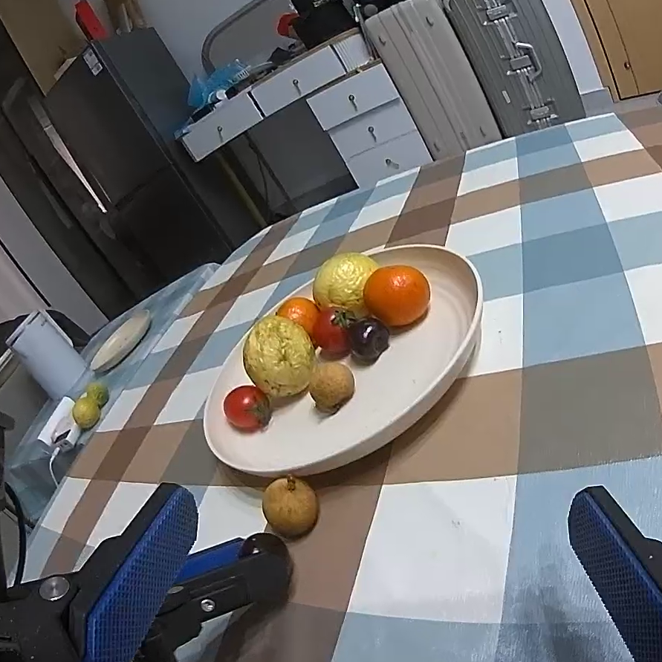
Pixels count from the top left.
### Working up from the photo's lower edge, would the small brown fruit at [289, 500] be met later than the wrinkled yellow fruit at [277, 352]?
No.

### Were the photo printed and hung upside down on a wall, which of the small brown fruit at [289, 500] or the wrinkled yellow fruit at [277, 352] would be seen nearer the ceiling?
The small brown fruit.

